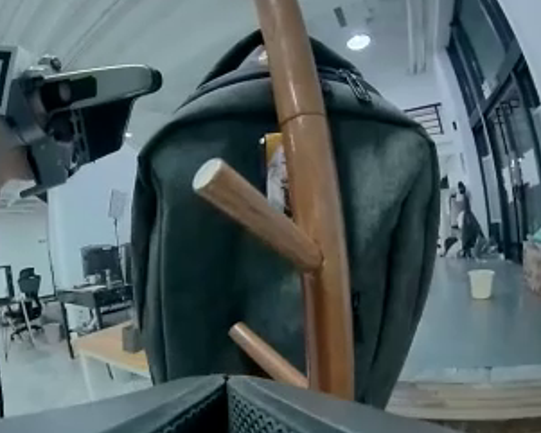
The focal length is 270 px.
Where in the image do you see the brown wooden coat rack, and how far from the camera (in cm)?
(304, 157), 17.5 cm

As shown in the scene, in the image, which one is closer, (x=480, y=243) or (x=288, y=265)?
(x=288, y=265)

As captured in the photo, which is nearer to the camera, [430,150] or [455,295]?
[430,150]

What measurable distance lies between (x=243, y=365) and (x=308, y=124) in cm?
21.4

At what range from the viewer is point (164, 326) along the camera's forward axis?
0.230m

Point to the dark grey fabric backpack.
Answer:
(189, 247)

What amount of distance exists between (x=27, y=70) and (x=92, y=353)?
4.058ft

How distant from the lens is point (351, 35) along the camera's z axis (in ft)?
16.729

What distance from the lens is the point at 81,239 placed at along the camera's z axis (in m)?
3.472

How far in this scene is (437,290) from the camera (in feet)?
9.870

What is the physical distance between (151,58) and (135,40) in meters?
0.261

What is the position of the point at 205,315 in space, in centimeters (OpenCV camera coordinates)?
(-5.7, 8.8, 22.6)

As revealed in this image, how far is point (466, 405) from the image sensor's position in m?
1.054

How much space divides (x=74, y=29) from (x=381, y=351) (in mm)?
2583

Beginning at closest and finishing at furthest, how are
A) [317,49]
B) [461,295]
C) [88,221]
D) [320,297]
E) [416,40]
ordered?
[320,297], [317,49], [461,295], [88,221], [416,40]

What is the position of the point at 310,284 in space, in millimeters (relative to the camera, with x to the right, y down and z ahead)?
(26, 43, 169)

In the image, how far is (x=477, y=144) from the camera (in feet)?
15.231

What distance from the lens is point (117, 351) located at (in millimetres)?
986

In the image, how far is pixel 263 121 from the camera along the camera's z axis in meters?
0.214
